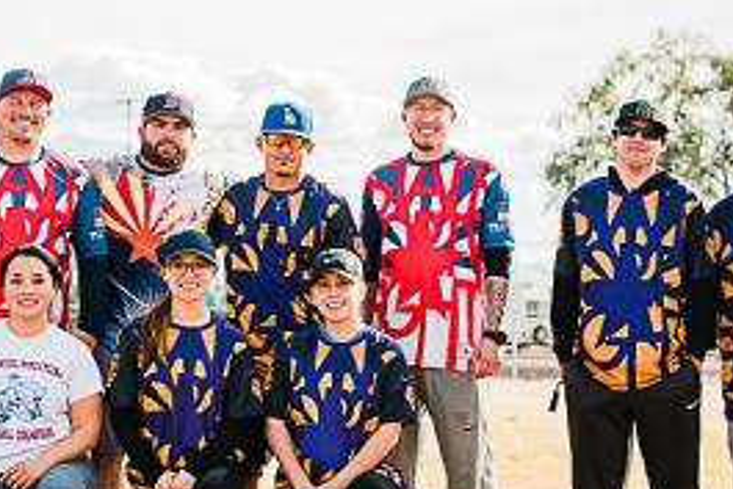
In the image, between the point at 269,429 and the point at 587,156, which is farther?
the point at 587,156

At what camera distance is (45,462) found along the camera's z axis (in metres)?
7.20

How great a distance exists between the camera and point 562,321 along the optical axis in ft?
25.8

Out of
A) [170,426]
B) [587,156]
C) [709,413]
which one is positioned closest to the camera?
[170,426]

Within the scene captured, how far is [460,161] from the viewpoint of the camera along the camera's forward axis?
26.3ft

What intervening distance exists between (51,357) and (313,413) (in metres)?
1.14

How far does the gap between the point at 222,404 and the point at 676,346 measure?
1.99 metres

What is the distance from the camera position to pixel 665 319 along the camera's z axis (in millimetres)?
7673

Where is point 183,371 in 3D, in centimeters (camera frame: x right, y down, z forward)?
(-75, 53, 722)

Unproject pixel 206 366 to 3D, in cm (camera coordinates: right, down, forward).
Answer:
(-67, 51, 725)

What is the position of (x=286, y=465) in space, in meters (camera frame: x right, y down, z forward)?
(-0.33, 0.90, 7.13)

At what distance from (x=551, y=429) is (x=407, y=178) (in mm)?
14784

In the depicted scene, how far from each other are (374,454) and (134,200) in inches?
64.7

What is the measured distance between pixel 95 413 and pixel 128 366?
27 centimetres

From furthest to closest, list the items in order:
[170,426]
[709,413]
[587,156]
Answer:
[587,156] > [709,413] > [170,426]

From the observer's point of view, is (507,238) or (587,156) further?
(587,156)

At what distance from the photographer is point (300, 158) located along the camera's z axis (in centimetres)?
775

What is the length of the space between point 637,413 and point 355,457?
1.33 m

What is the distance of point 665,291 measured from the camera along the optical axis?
7.68 metres

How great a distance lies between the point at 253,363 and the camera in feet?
24.2

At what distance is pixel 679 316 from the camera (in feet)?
25.3

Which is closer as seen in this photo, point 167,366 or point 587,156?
point 167,366

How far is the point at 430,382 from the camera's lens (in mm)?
7934
